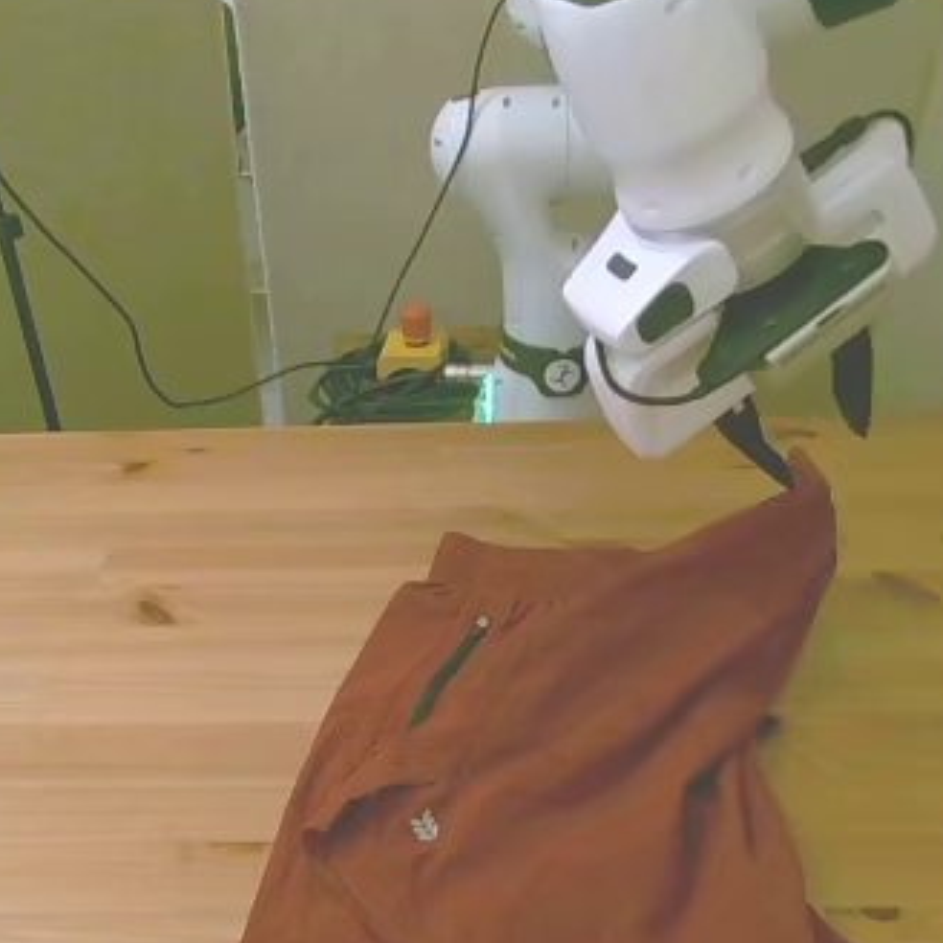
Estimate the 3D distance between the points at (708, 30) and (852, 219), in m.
0.161
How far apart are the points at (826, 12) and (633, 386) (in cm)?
19.4
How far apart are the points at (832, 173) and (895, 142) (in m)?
0.038
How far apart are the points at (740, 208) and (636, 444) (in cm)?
13.8
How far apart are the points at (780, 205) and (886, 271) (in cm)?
11.3
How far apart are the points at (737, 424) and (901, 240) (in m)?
0.126
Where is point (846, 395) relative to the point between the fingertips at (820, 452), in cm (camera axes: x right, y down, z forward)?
0.5, -3.2, -2.6
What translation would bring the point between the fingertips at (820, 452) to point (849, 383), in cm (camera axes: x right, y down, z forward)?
0.2, -3.8, -3.8
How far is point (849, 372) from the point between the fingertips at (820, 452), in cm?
6.1
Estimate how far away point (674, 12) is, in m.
0.463
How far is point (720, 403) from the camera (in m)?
0.616
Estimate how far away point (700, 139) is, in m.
0.498
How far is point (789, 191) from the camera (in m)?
0.530
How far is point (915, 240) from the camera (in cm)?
60.0
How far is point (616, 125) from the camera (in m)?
0.500
